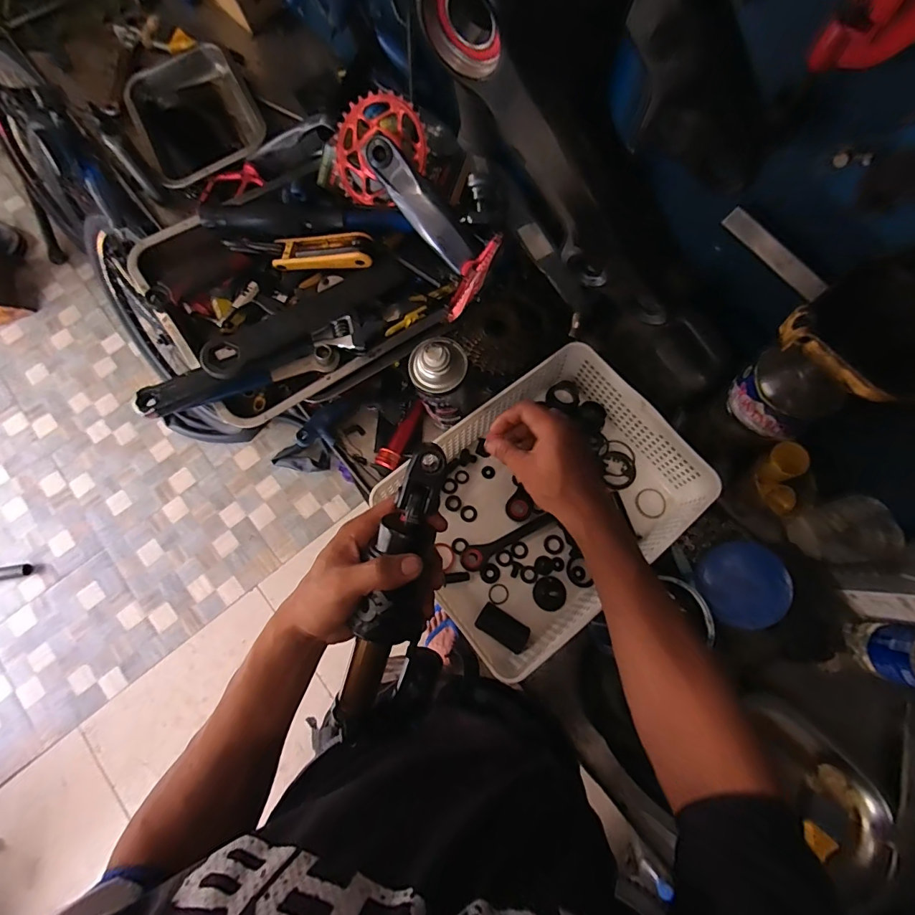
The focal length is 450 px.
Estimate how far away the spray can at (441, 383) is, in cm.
51.9
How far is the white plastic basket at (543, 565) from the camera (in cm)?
53.8
